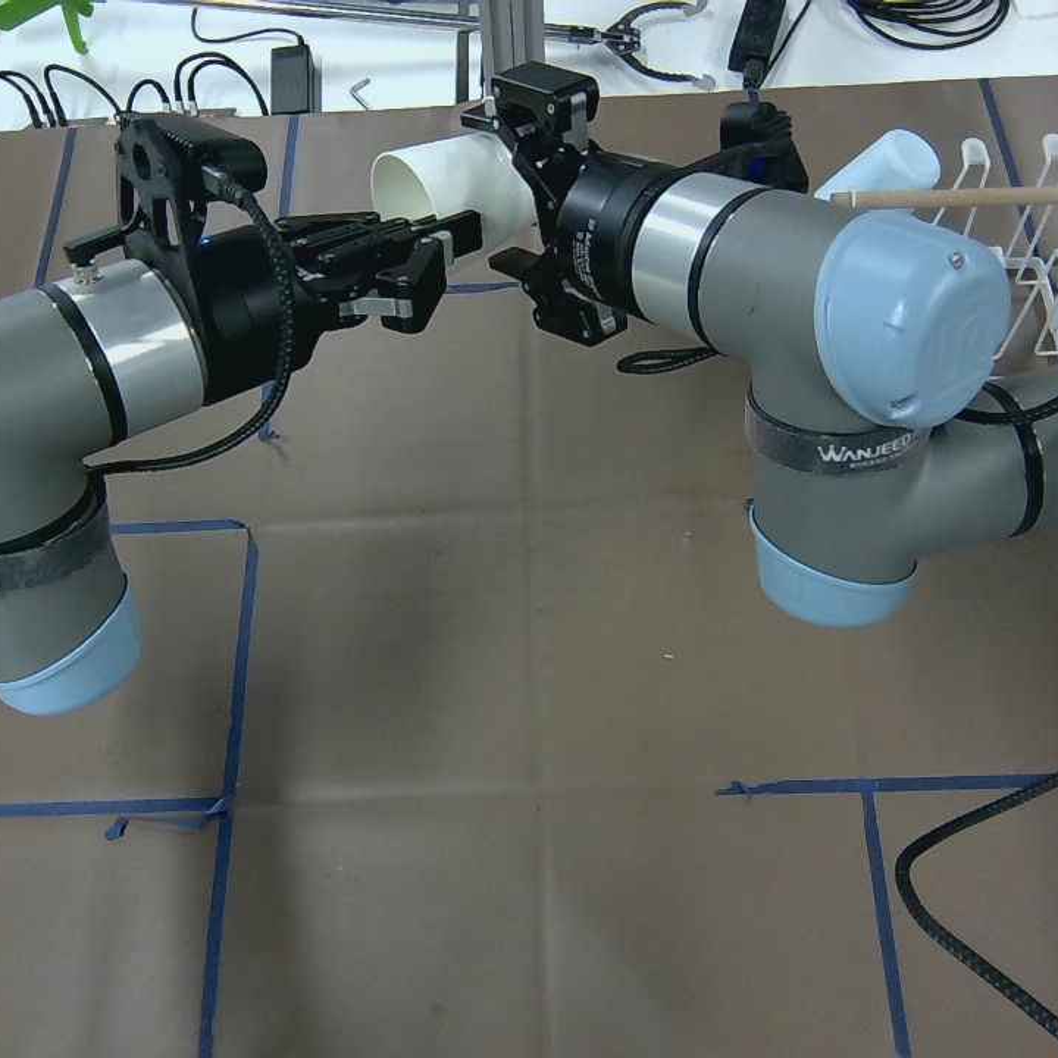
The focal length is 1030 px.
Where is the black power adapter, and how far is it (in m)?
(296, 72), 1.217 m
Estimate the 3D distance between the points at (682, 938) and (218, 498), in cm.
52.6
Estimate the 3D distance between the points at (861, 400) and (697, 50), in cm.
96.1
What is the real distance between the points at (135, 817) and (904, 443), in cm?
63.9
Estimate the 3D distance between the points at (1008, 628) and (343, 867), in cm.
55.8
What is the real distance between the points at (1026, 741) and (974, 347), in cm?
50.1
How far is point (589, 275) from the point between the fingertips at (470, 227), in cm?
10.4
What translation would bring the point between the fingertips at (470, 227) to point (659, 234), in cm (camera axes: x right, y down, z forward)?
8.9, 3.8, -11.7
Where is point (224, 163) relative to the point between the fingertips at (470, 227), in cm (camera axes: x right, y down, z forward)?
-9.5, 2.0, -15.8
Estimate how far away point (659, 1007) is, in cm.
71.8
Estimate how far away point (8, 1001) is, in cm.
74.6
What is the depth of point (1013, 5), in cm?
121.2
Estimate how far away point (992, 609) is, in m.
0.829
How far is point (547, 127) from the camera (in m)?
0.520
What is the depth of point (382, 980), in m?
0.739
